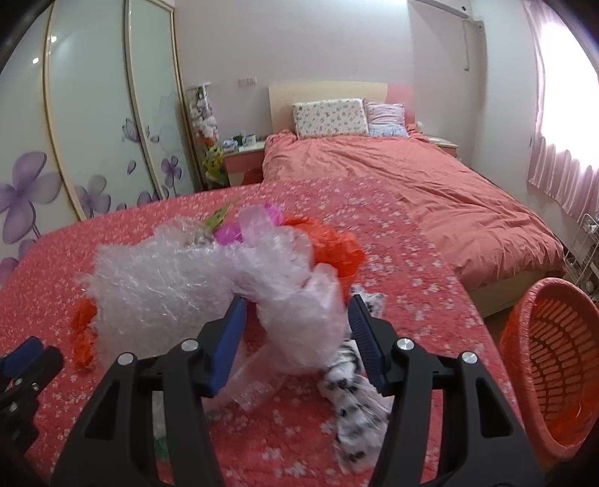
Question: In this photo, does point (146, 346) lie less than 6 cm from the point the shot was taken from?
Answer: No.

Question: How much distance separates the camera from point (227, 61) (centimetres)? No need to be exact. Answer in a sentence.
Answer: From the viewpoint of this photo, point (227, 61) is 167 cm away.

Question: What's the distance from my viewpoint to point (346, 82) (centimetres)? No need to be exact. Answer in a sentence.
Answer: Point (346, 82) has a depth from the camera of 183 cm.

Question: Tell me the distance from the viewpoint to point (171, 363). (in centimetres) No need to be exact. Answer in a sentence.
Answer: In this image, the depth of point (171, 363) is roughly 6 cm.

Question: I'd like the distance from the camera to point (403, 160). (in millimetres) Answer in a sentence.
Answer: In camera coordinates, point (403, 160) has a depth of 1361 mm.

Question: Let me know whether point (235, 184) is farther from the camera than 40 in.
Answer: Yes.

